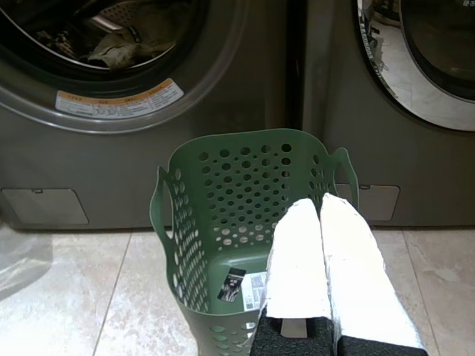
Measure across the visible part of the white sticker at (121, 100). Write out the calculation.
Real span ~ 23.4 cm
Endpoints: (56, 108), (183, 94)
Span in pixels = sqrt((183 - 56)**2 + (108 - 94)**2) = 128 px
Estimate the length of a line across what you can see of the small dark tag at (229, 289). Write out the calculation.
Real span ~ 8.0 cm
Endpoints: (225, 301), (238, 269)
Span in pixels = sqrt((238 - 225)**2 + (301 - 269)**2) = 35 px
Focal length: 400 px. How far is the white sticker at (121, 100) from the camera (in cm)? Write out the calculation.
Depth = focal length * real span / span in pixels = 400 * 23.4 / 128 = 73.1 cm
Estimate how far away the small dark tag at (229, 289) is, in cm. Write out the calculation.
Depth = focal length * real span / span in pixels = 400 * 8.0 / 35 = 91.4 cm
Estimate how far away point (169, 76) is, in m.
0.72
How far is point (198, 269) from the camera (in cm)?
79.9
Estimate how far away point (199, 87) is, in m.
0.73
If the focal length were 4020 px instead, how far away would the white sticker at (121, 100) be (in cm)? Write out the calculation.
Depth = focal length * real span / span in pixels = 4020 * 23.4 / 128 = 734.9 cm
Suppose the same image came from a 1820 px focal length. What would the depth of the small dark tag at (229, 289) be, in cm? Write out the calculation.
Depth = focal length * real span / span in pixels = 1820 * 8.0 / 35 = 416.0 cm
